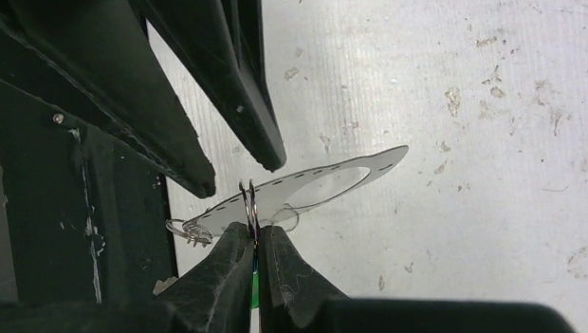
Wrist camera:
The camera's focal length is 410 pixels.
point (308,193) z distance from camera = 0.32 metres
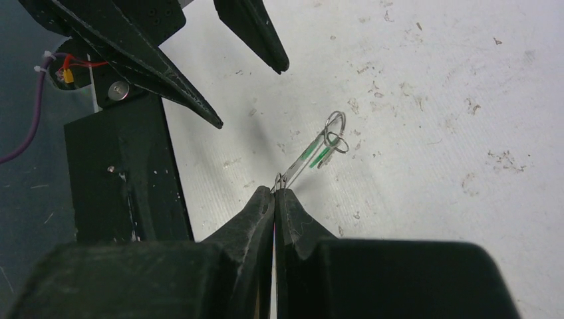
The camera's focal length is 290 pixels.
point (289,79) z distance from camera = 0.37 metres
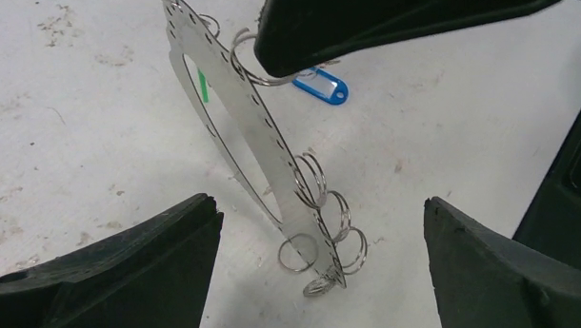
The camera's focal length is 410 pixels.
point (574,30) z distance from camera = 0.39 metres
